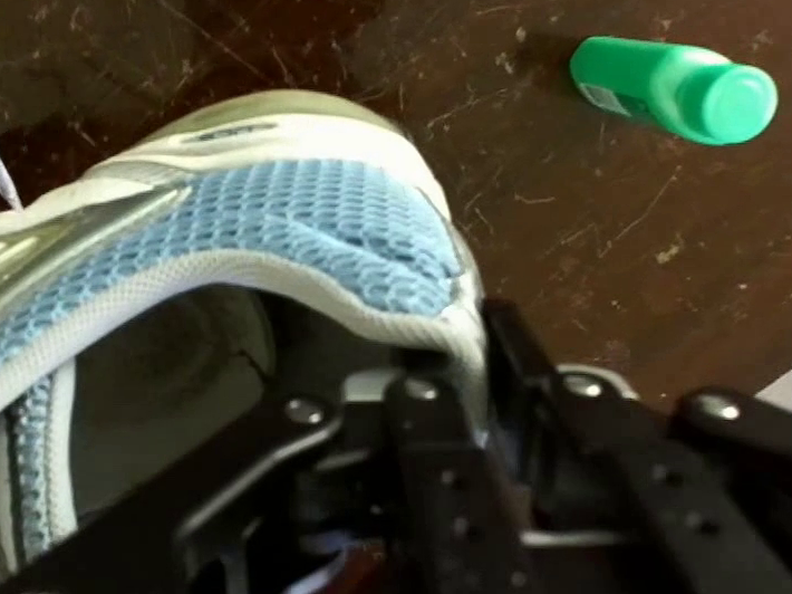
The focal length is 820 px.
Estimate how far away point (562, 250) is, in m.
0.35
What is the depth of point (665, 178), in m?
0.34
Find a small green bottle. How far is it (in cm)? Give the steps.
Location: (672, 86)
Edge pixels: (658, 128), (687, 44)
Size in the image = sqrt((687 - 658)^2 + (128 - 44)^2) = 89 px
Real size ≈ 2.8 cm
Depth = focal length * real size / size in the image = 820 * 2.8 / 89 = 25.8 cm
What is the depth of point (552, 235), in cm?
34.8
